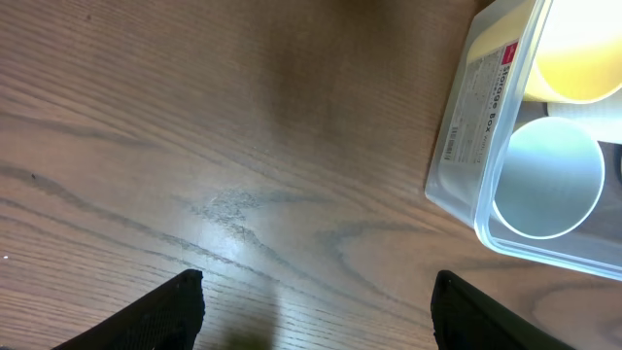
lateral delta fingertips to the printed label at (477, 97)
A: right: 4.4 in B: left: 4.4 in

A

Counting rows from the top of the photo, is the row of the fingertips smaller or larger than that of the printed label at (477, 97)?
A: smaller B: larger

B

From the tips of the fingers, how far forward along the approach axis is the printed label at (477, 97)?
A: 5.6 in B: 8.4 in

A

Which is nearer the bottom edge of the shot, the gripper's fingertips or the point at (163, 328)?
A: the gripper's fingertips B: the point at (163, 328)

B

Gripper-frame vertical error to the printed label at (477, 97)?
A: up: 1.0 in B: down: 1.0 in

A

